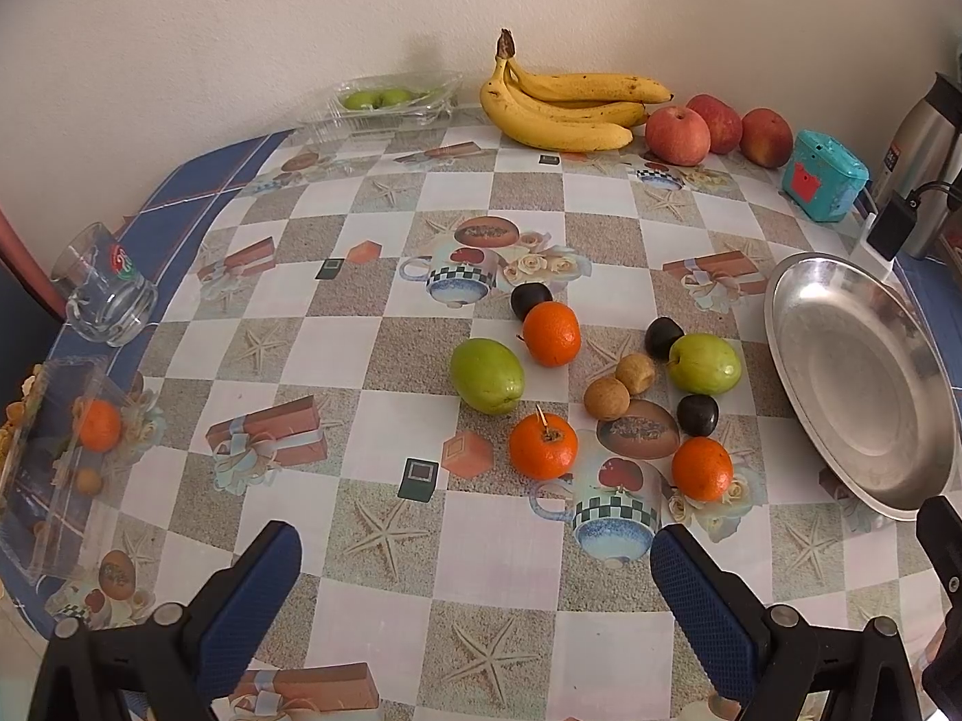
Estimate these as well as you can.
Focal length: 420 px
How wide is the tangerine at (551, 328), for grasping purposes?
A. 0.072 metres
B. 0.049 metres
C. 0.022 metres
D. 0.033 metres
D. 0.033 metres
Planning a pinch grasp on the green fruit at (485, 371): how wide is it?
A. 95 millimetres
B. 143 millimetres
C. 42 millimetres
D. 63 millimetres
C. 42 millimetres
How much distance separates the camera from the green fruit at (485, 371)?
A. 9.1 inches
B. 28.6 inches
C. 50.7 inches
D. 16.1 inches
A. 9.1 inches
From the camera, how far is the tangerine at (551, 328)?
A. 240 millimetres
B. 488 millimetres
A. 240 millimetres
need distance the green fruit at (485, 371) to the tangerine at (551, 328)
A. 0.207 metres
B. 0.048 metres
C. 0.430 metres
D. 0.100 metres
B. 0.048 metres
